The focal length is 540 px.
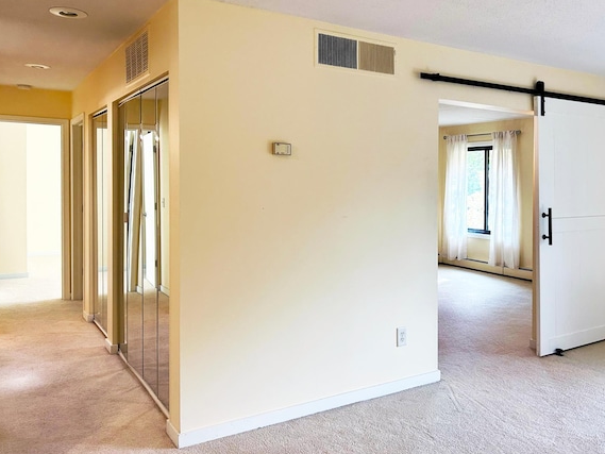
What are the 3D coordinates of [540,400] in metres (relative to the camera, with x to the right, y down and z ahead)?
(1.56, 1.14, 3.47)

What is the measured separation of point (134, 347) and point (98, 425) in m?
0.96

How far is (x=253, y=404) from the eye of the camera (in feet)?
10.1

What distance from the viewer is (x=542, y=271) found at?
4.35m

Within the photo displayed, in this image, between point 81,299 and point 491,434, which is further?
point 81,299

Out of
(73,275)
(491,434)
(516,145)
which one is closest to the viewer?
(491,434)

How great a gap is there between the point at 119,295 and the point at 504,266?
6.04 metres

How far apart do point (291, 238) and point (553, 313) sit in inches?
101

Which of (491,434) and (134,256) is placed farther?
(134,256)

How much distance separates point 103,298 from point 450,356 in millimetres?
3074

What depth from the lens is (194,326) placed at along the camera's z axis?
9.53 ft

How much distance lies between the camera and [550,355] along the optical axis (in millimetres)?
4359

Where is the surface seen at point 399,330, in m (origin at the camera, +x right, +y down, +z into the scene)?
(0.66, 0.70, 3.61)

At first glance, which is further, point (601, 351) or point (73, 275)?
point (73, 275)

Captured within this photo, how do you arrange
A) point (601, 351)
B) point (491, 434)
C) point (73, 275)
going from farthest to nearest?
1. point (73, 275)
2. point (601, 351)
3. point (491, 434)

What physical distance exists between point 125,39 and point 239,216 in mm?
1675

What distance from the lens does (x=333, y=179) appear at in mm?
3326

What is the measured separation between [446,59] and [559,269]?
2.05 metres

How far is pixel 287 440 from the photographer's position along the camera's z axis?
292 cm

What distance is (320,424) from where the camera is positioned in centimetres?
312

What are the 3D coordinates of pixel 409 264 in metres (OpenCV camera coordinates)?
(0.74, 0.26, 3.67)

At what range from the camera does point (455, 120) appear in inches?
333

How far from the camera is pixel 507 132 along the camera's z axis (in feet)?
26.6
